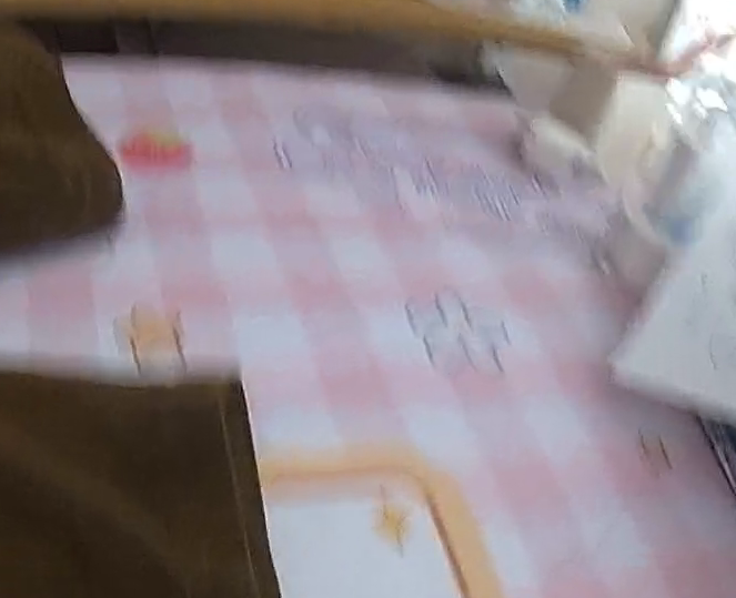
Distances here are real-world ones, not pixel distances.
The distance from the spot at pixel (251, 543) to the spot at pixel (172, 443) is 0.04m.
The spot at pixel (246, 138) sits 0.43m from the camera.
The image puts the spot at pixel (293, 202) at a depth of 0.39m.
From the camera's viewpoint, the farther of the spot at pixel (344, 561) and the spot at pixel (180, 234) is the spot at pixel (180, 234).
The distance between the lens and the spot at pixel (251, 543) is 0.23m.
Judging by eye, the spot at pixel (565, 20) is 0.59m from the camera.
The spot at pixel (172, 443) lies at roughly 0.24m from the camera.
